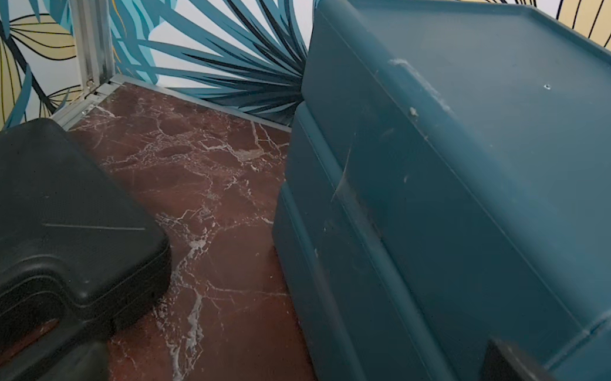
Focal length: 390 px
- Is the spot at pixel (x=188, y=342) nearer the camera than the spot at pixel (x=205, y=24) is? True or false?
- true
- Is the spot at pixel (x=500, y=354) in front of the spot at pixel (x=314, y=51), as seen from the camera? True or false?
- true
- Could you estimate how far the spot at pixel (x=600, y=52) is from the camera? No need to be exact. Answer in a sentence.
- It's roughly 25 centimetres from the lens.
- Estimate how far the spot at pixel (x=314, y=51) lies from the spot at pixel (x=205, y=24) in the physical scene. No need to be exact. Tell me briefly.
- Best guess: 31 centimetres.
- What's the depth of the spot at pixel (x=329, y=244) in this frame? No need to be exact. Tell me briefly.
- About 25 centimetres.
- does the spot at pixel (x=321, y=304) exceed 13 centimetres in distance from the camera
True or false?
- true
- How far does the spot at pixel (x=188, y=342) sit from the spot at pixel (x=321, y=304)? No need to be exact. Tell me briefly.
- Just about 11 centimetres.
